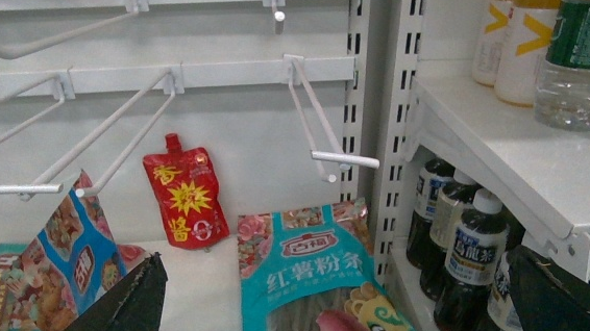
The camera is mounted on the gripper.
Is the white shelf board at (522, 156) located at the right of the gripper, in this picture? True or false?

True

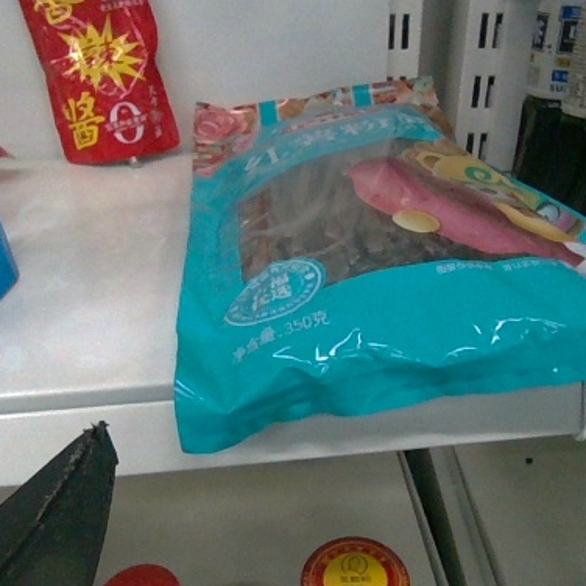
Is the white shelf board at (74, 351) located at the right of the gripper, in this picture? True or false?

False

